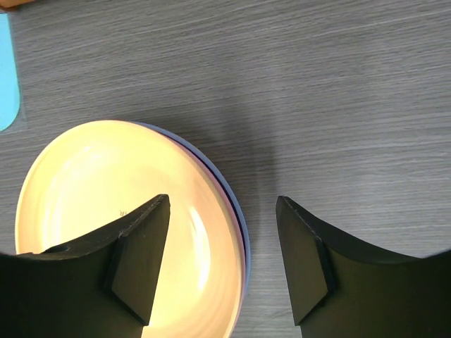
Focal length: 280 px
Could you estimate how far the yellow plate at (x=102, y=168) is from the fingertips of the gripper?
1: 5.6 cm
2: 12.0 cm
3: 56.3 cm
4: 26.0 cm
2

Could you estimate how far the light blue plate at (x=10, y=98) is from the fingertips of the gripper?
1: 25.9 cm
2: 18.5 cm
1

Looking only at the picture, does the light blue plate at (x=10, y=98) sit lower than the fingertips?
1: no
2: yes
1

